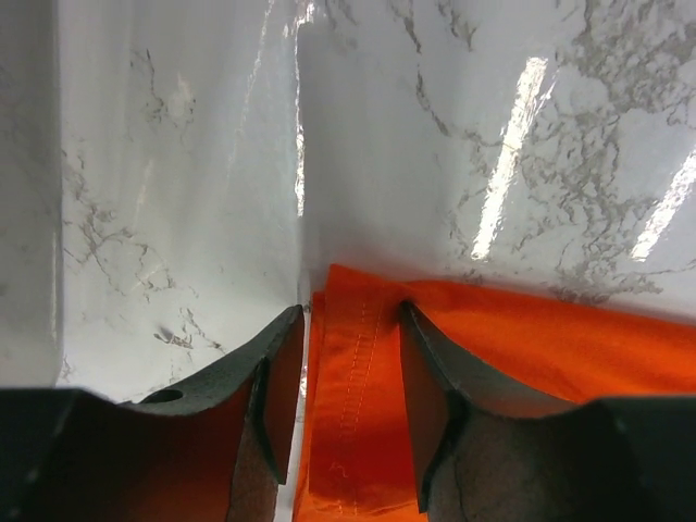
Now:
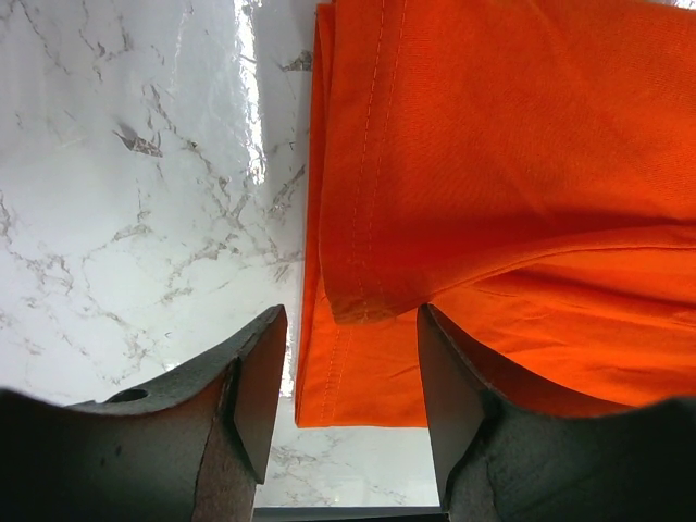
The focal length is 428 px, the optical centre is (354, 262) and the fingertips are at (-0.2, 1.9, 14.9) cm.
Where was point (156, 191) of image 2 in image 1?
[185, 368]
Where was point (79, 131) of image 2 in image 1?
[129, 327]
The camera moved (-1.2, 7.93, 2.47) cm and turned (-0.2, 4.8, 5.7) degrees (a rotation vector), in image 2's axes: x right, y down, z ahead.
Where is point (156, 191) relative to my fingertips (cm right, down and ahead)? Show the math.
Match in image 1: (185, 368)
Lens distortion: small
With the camera's turn undone = (185, 368) rotated by (0.2, -4.8, -5.7) degrees = (154, 389)
Parallax in y = 389 - 191 = 198 px
Pixels from centre = 389 - 262 = 127 px
Depth = (focal length * move down - pixels from centre * move ahead) / parallax = (428 * 7.93 - 127 * 2.47) / 198 = (3394.04 - 313.69) / 198 = 3080.35 / 198 = 15.6 cm
Right of the camera = (x - centre x) * depth / focal length = (156 - 354) * 15.6 / 428 = -7.2 cm
Down from the camera = (y - centre y) * depth / focal length = (191 - 262) * 15.6 / 428 = -2.6 cm
From the fingertips = (right, down, depth) - fingertips = (-7.2, -2.6, 15.6) - (-0.2, 1.9, 14.9) = (-7.0, -4.5, 0.7) cm
If I closed now, would that point be between the fingertips? no
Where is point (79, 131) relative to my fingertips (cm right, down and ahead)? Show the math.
Match in image 1: (129, 327)
Lens distortion: small
With the camera's turn undone = (129, 327) rotated by (0.2, -4.8, -5.7) degrees = (89, 354)
Parallax in y = 354 - 131 = 223 px
Pixels from centre = 354 - 262 = 92 px
Depth = (focal length * move down - pixels from centre * move ahead) / parallax = (428 * 7.93 - 92 * 2.47) / 223 = (3394.04 - 227.24) / 223 = 3166.8 / 223 = 14.2 cm
Right of the camera = (x - centre x) * depth / focal length = (79 - 354) * 14.2 / 428 = -9.1 cm
Down from the camera = (y - centre y) * depth / focal length = (131 - 262) * 14.2 / 428 = -4.3 cm
From the fingertips = (right, down, depth) - fingertips = (-9.1, -4.3, 14.2) - (-0.2, 1.9, 14.9) = (-8.9, -6.2, -0.7) cm
If I closed now, would that point be between the fingertips? no
